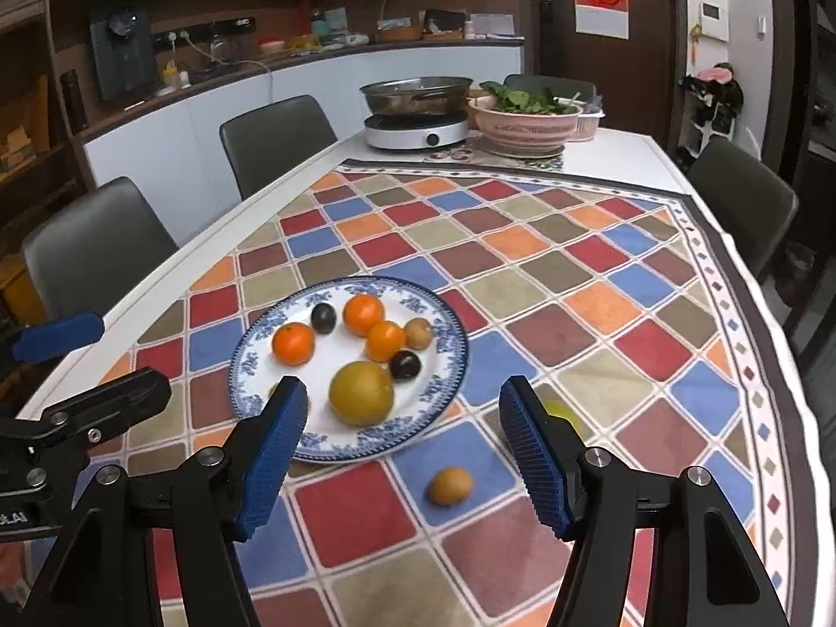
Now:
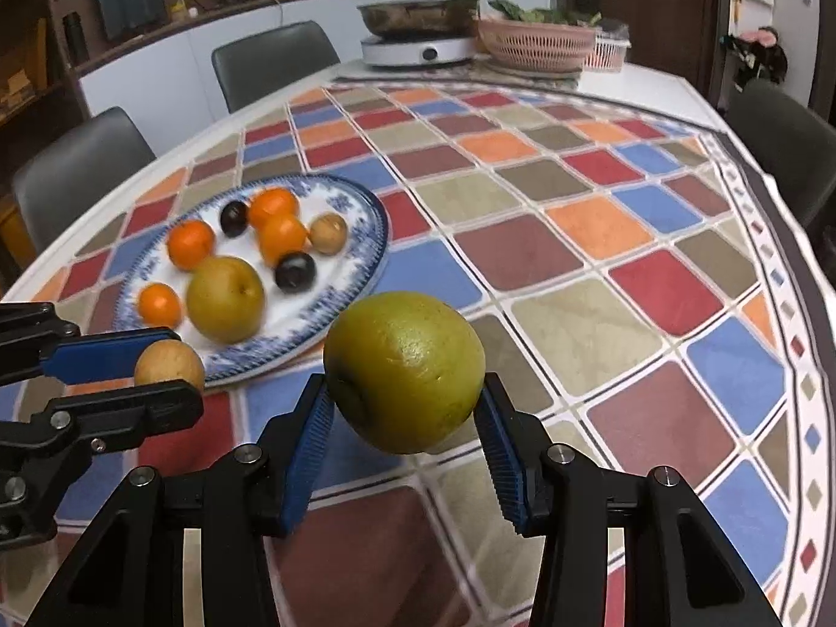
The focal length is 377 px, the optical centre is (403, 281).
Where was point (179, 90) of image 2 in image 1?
[180, 160]
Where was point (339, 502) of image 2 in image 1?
[484, 515]
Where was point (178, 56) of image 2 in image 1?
[178, 125]
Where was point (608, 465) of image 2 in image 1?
[638, 468]
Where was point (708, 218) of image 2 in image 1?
[679, 286]
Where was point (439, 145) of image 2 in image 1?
[469, 242]
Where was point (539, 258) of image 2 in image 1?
[567, 339]
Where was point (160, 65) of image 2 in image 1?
[162, 134]
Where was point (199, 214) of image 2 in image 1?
[281, 312]
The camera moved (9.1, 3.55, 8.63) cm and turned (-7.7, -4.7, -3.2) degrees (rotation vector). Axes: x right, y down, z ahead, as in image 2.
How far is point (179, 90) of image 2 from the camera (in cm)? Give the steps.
Same point in image 1: (180, 160)
Lens distortion: too large to triangulate
Depth by eye ≈ 90.0 cm
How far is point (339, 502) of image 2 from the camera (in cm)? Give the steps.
Same point in image 1: (484, 515)
Lens distortion: too large to triangulate
Depth by eye ≈ 13.8 cm
